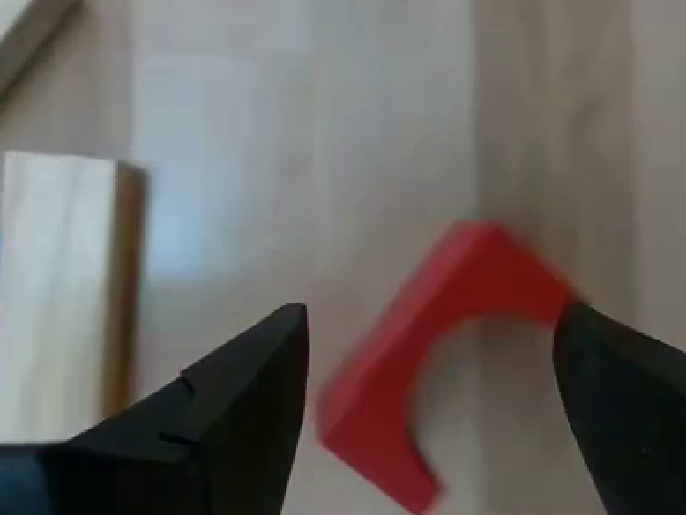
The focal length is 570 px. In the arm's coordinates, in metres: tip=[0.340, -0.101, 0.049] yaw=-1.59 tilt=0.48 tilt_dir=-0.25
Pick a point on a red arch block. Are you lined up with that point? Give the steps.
Red arch block: at (482, 277)
Spot straight below the gripper: (408, 327)
Error right in the image ≈ 0.017 m
Error up in the image ≈ 0.011 m
Image right, in the arm's axes = (cos(yaw), sin(yaw)) = (cos(-1.59), sin(-1.59)) = (-0.019, -1.000)
Image up, in the arm's axes = (-sin(yaw), cos(yaw)) = (1.000, -0.019)
Move = error right × image right + error up × image up = 0.017 × (-0.019, -1.000) + 0.011 × (1.000, -0.019) = (0.011, -0.017) m
New position = tip + move = (0.340, -0.101) + (0.011, -0.017) = (0.351, -0.118) m
Length of the move = √(0.011² + (-0.017)²) = 0.02025 m
Lined up (within 0.02 m)? 0.02025 ≥ 0.02, so no
